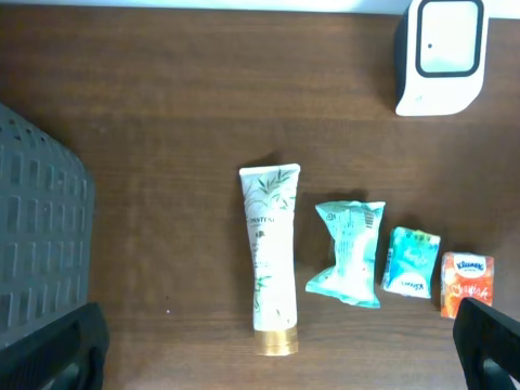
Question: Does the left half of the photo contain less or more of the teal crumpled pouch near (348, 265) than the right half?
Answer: Less

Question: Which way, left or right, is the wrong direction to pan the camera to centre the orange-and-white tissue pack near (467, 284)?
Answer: Left

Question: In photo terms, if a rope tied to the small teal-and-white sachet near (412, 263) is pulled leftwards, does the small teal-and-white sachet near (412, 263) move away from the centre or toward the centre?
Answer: Toward the centre

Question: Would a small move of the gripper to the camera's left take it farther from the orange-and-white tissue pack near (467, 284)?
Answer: Yes

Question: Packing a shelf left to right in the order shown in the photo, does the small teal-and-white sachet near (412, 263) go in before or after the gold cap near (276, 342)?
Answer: After

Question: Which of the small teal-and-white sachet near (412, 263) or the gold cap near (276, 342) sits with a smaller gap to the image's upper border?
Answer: The small teal-and-white sachet

